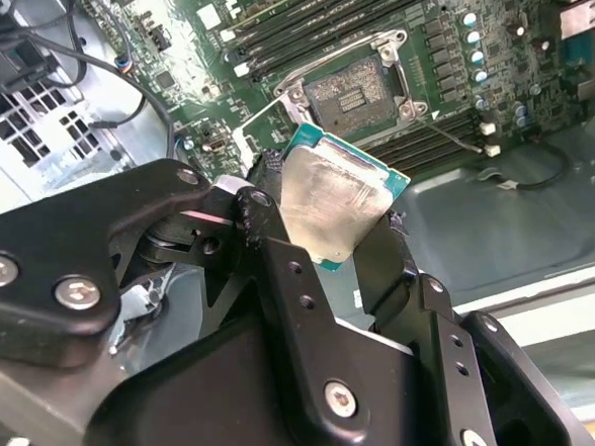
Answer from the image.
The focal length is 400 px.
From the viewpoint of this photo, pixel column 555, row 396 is 9.2 centimetres away.
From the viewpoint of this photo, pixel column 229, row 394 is 6.1 centimetres away.
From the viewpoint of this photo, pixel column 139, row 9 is 27.5 centimetres away.
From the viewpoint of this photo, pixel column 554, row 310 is 22.0 centimetres away.
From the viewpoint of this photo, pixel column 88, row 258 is 6.7 centimetres away.
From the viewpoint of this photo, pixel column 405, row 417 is 7.4 centimetres away.
